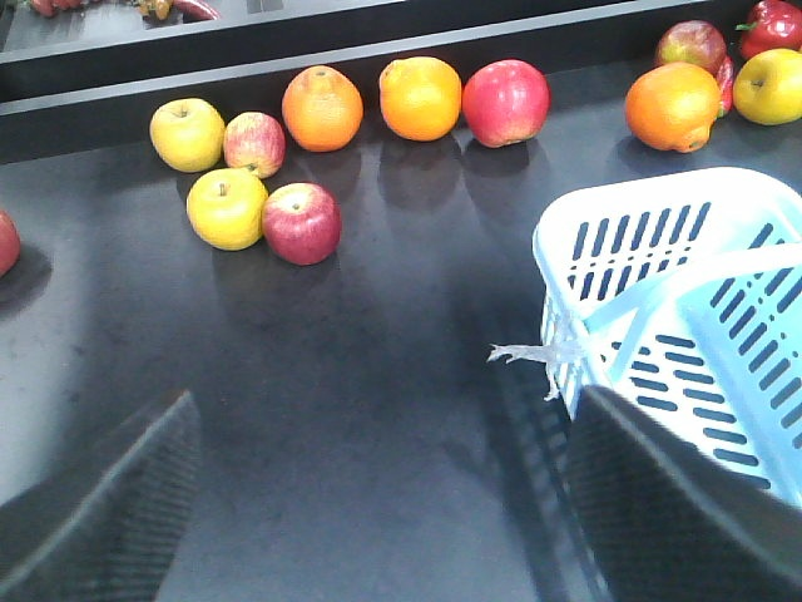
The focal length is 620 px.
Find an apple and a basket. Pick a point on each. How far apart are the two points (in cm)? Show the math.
Apple: pixel (302, 225), depth ≈ 58.3 cm
Basket: pixel (672, 272), depth ≈ 31.5 cm
Gap in the image plane ≈ 22.7 cm
Depth gap = 58.3 − 31.5 = 26.8 cm
Distance = √(gap in the image plane² + depth gap²) = √(22.7² + 26.8²) = 35.1 cm
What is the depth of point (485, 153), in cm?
71.7
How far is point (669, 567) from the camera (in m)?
0.084
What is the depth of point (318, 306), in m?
0.598
